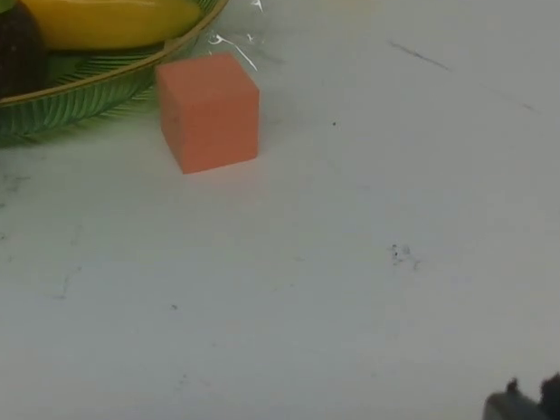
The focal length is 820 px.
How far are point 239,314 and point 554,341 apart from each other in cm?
11.0

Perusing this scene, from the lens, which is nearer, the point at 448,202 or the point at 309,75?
the point at 448,202

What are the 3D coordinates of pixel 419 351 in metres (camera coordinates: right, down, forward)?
(0.048, 0.049, 0.288)

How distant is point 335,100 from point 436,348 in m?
0.16

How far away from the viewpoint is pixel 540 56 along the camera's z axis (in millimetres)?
438

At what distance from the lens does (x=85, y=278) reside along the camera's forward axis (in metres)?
0.31

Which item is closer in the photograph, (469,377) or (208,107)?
(469,377)

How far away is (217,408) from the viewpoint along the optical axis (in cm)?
26.6

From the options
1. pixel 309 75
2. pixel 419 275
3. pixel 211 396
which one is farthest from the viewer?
pixel 309 75

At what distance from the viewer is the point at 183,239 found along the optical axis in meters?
0.33

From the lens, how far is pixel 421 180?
1.181 ft

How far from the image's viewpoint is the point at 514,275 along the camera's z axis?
1.044 ft

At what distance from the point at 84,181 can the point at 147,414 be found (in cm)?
12.8

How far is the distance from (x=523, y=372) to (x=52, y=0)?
27.9cm

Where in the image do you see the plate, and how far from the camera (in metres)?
(88, 90), 0.349 metres

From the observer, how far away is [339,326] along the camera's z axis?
29.6 centimetres

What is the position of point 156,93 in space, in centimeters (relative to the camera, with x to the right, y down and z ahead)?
(-6.1, -5.7, 40.5)

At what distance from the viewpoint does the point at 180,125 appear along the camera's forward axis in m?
0.34
